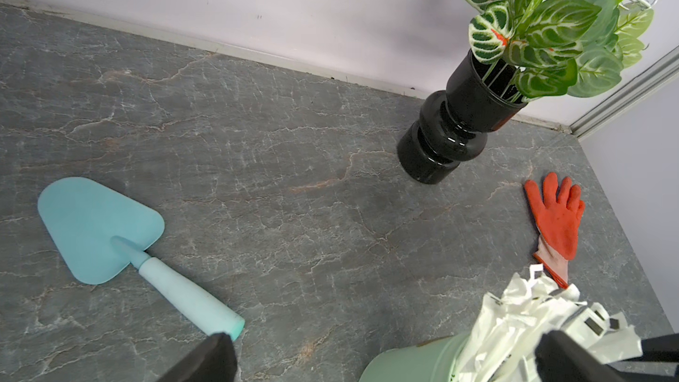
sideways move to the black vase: Right 10.1 centimeters
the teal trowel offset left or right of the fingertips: Left 24.7 centimeters
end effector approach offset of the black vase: 29.9 centimeters
